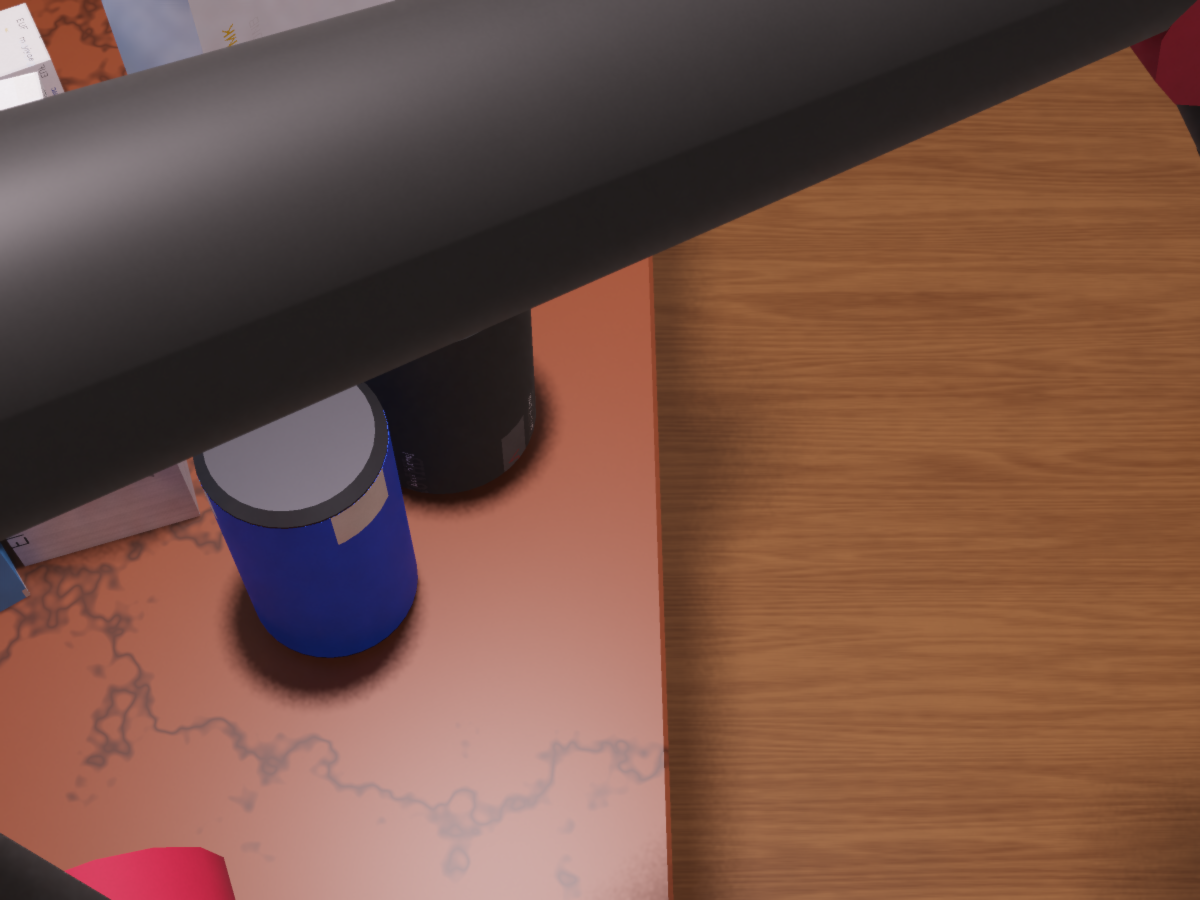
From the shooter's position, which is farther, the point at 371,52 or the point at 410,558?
the point at 410,558

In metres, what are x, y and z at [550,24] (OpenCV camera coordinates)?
(-0.008, -0.070, 0.272)

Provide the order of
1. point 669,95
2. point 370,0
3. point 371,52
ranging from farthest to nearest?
point 370,0, point 669,95, point 371,52

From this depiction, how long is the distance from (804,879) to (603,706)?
29.66 inches

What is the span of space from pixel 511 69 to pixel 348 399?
30.9cm

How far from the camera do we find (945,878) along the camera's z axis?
4.362ft

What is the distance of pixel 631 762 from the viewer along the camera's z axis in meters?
0.625

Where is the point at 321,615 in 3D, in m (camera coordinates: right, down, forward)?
(-0.102, 0.061, 0.604)

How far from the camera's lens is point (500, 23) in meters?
0.268

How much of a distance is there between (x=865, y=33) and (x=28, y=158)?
0.525 ft

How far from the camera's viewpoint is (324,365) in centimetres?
24.9

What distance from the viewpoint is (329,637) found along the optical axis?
623 mm

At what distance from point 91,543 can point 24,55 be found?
0.750 feet

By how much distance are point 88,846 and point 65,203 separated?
444 mm

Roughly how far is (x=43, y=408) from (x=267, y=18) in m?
0.327

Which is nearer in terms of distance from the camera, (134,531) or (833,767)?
(134,531)

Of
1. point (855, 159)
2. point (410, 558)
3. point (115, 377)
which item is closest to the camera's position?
point (115, 377)

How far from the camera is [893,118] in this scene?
1.069ft

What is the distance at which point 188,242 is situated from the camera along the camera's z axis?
0.226 m

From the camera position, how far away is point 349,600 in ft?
1.968

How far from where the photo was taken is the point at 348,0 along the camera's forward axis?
0.539 m

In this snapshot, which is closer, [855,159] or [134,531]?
[855,159]

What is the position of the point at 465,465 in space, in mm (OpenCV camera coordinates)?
(-54, 6, 656)
